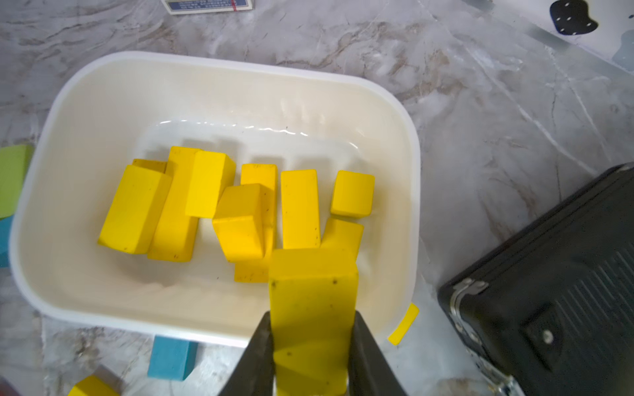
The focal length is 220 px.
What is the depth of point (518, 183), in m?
0.203
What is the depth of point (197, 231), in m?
0.192
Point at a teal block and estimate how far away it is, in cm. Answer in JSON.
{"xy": [172, 359], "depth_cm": 16.8}
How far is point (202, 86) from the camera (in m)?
0.171
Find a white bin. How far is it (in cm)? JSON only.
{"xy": [139, 103], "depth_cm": 18.1}
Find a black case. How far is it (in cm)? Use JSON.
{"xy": [538, 307], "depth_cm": 12.8}
